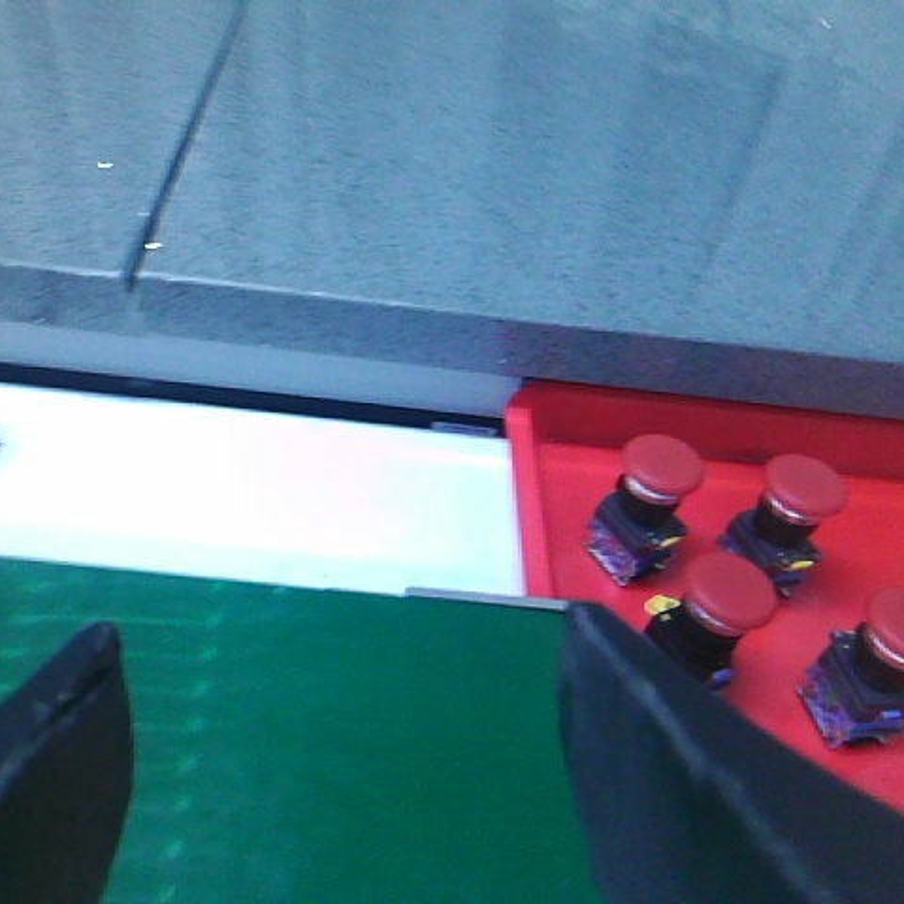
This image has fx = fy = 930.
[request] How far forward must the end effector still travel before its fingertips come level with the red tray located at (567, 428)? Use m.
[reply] 0.408 metres
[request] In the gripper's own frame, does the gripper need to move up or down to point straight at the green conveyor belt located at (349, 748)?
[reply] Down
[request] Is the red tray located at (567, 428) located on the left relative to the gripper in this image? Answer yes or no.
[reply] No
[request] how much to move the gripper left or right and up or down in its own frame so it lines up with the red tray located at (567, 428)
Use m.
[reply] Right: 0.130 metres, then down: 0.117 metres
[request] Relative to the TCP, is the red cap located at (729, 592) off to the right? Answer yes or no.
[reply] Yes
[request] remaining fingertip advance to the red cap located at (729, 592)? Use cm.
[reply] 24.1 centimetres
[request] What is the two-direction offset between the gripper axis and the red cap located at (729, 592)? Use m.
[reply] Right: 0.159 metres, then down: 0.127 metres
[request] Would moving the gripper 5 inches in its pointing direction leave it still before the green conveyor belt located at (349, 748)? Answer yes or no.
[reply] Yes
